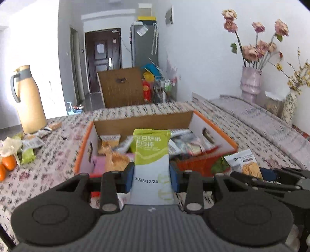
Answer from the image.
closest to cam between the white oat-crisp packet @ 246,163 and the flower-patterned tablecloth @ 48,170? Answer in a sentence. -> The white oat-crisp packet is closer.
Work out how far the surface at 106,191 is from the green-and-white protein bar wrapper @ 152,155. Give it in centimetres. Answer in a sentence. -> It's about 7.7 centimeters.
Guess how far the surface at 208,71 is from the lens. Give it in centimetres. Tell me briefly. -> Around 124.7 centimeters.
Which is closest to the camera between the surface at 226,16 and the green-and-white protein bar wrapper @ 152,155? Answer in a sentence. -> The green-and-white protein bar wrapper @ 152,155 is closer to the camera.
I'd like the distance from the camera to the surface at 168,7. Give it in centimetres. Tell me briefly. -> About 175.5 centimeters.
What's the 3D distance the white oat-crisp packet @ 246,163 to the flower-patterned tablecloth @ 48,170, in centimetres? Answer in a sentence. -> My estimate is 43.8 centimeters.
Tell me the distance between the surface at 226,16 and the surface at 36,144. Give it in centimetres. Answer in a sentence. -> My estimate is 96.3 centimeters.
